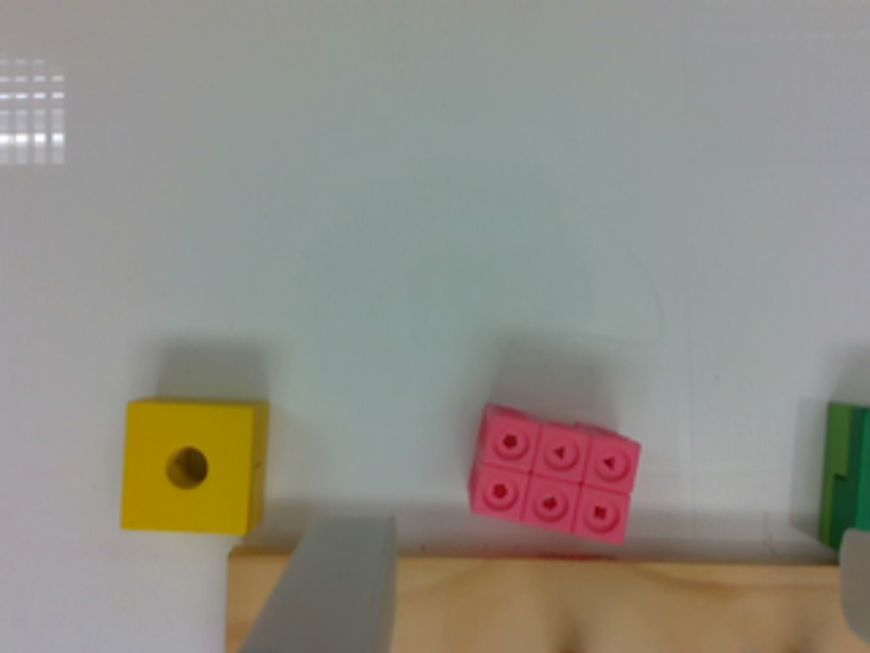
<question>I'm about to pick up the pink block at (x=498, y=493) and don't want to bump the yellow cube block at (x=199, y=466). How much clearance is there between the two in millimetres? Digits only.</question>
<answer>85</answer>
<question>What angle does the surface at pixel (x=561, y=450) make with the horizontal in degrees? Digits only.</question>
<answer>4</answer>
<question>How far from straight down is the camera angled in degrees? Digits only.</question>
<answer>0</answer>
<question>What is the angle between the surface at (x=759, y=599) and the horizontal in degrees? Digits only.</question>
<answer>2</answer>
